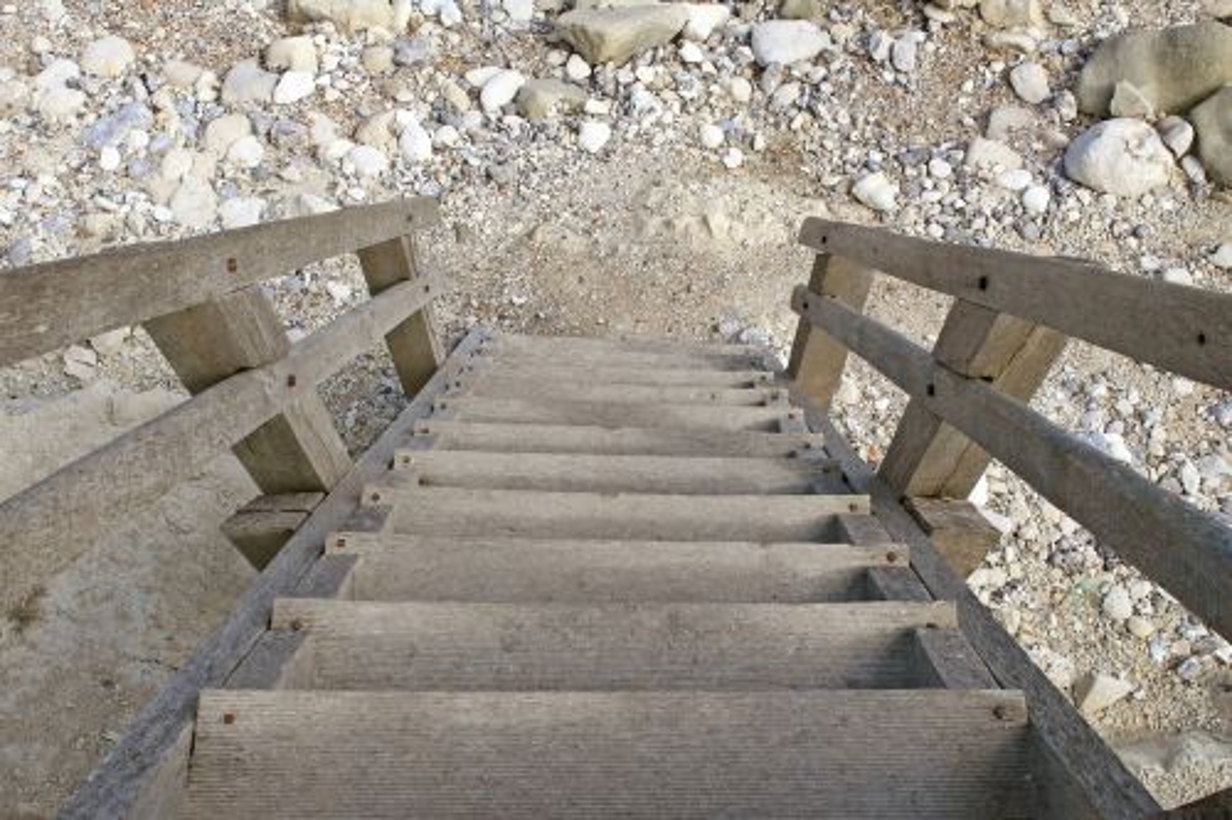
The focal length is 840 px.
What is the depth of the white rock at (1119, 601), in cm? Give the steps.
Edges: (1118, 585), (1118, 621)
Physical size ≈ 19.8 cm
Size in the image = 621 − 585 = 36 px
Distance from the camera = focal length × physical size / size in the image = 840 × 19.8 / 36 = 462.0 cm
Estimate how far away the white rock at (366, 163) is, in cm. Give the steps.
Edges: (344, 159), (387, 159)
Physical size ≈ 37.5 cm
Size in the image = 387 − 344 = 43 px
Distance from the camera = focal length × physical size / size in the image = 840 × 37.5 / 43 = 732.6 cm
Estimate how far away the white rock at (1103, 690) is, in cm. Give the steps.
Edges: (1073, 689), (1133, 689)
Physical size ≈ 30.6 cm
Size in the image = 1133 − 1073 = 60 px
Distance from the camera = focal length × physical size / size in the image = 840 × 30.6 / 60 = 428.4 cm
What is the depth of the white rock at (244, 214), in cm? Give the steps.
Edges: (218, 215), (264, 207)
Physical size ≈ 38.6 cm
Size in the image = √((264 − 218)² + (215 − 207)²) = 47 px
Distance from the camera = focal length × physical size / size in the image = 840 × 38.6 / 47 = 689.9 cm
